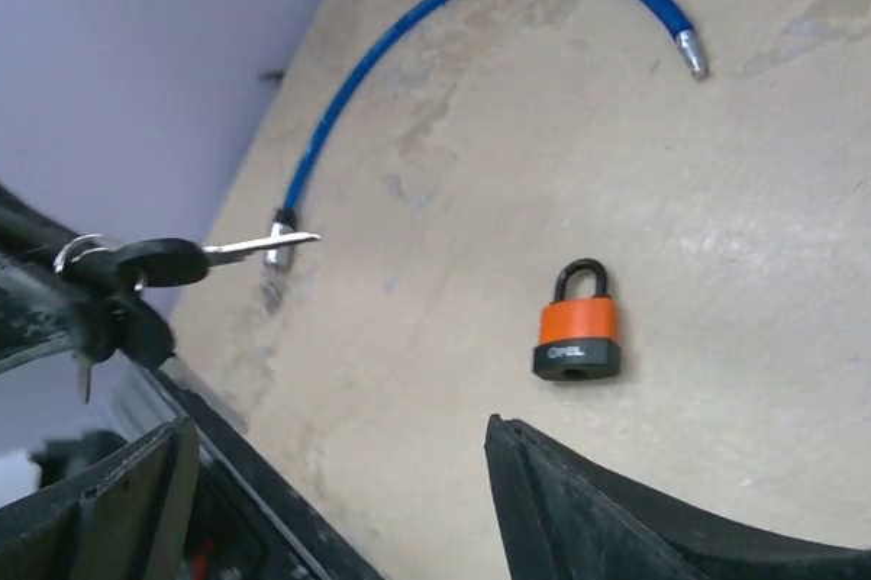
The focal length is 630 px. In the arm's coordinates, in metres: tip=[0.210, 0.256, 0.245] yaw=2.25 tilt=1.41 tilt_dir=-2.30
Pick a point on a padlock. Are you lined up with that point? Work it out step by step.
Padlock: at (577, 354)
Going straight down, the gripper lands at: (696, 542)
Offset right in the picture ≈ -0.027 m
Offset up in the picture ≈ 0.097 m
Picture right, in the arm's axes = (cos(yaw), sin(yaw)) = (cos(2.25), sin(2.25)) = (-0.628, 0.778)
Picture up, in the arm's axes = (-sin(yaw), cos(yaw)) = (-0.778, -0.628)
Move = offset right · picture right + offset up · picture up = -0.027 · (-0.628, 0.778) + 0.097 · (-0.778, -0.628) = (-0.059, -0.082) m
New position = tip + move = (0.210, 0.256) + (-0.059, -0.082) = (0.151, 0.174) m
Distance to move = √((-0.059)² + (-0.082)²) = 0.101 m
Lined up (within 0.02 m)? 0.101 ≥ 0.02, so no
